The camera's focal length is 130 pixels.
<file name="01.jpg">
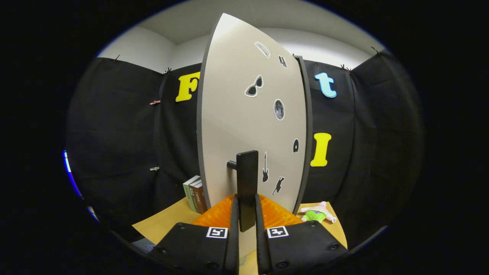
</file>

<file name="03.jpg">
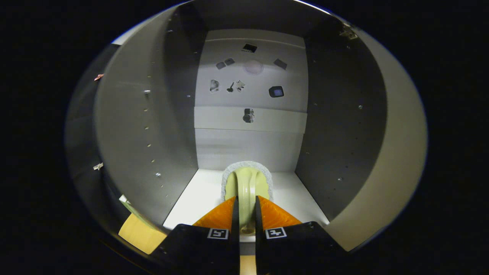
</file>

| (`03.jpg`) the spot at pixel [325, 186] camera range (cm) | 24 |
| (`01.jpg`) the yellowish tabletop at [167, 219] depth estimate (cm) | 45 |
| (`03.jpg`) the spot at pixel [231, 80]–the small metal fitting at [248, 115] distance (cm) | 13 |
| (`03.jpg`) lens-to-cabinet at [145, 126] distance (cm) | 15 |
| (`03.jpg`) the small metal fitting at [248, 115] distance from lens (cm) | 36 |
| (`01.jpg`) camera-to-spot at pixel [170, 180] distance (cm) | 95 |
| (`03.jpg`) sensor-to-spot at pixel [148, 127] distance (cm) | 16 |
